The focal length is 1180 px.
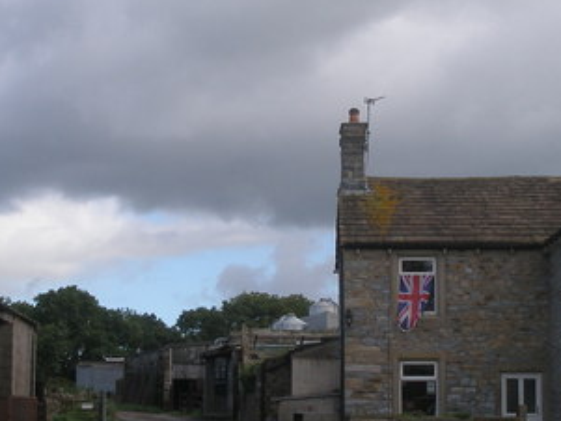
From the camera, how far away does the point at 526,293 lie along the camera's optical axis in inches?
1227

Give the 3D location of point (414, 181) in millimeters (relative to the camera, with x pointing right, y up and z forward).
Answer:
(3860, 828, 33741)

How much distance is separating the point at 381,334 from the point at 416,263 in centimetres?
213

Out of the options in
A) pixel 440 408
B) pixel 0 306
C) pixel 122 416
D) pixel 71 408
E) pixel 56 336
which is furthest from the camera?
pixel 56 336

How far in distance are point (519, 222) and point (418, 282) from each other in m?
3.33

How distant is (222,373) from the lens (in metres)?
56.9

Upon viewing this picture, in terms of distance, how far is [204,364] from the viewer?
60.9 m

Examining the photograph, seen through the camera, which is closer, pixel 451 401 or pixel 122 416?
pixel 451 401

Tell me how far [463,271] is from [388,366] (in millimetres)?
3234

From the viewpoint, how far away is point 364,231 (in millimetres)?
31563

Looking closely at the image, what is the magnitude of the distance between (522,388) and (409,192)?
20.9 feet

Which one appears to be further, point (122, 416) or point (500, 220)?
point (122, 416)

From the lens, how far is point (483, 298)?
31.2 meters

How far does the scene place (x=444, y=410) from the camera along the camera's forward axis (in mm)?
30802

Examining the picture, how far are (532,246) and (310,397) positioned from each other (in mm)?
7181

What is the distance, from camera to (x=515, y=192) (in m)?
33.2

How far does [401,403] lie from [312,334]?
20857 mm

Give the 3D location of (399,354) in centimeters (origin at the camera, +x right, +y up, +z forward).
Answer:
(316, -383, 3098)

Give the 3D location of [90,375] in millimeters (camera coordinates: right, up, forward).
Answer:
(-6533, -5680, 40563)

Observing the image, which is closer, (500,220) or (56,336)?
(500,220)

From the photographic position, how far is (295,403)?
1236 inches

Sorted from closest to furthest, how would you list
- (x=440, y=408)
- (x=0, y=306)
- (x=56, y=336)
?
(x=0, y=306) → (x=440, y=408) → (x=56, y=336)

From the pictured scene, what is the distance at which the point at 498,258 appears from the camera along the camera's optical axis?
103ft
